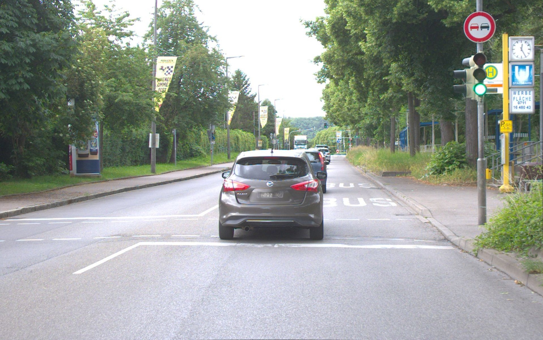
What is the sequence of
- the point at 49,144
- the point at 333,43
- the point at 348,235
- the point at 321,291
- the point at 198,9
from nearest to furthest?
the point at 321,291 < the point at 348,235 < the point at 49,144 < the point at 333,43 < the point at 198,9

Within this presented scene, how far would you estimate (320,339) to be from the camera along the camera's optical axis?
8.04 m

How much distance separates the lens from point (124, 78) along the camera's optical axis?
163 ft

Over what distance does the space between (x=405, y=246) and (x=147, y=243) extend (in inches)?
165

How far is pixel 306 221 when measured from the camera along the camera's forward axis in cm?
1540

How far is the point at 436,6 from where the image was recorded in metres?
37.7

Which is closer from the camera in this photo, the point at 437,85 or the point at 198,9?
the point at 437,85

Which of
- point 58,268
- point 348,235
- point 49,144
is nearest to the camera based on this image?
point 58,268

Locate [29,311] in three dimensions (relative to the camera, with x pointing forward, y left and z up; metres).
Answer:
(9.32, 2.31, -1.39)

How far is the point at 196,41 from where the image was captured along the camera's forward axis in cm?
7573

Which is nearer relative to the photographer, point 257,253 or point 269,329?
point 269,329

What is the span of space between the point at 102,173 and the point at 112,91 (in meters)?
4.66

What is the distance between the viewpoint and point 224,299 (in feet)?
33.0

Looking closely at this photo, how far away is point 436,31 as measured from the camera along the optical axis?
1475 inches

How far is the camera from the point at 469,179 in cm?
3502

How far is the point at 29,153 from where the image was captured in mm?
40293

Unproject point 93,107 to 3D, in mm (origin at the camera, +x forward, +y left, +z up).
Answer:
(40412, 7337, 2439)

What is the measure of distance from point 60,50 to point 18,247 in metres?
15.5

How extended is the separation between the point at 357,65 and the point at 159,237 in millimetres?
32986

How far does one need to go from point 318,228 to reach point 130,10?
35669 millimetres

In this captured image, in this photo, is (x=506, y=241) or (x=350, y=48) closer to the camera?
(x=506, y=241)

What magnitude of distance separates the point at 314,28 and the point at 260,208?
3490 centimetres

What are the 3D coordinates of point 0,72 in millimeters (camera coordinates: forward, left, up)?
(29402, 8165, 2843)
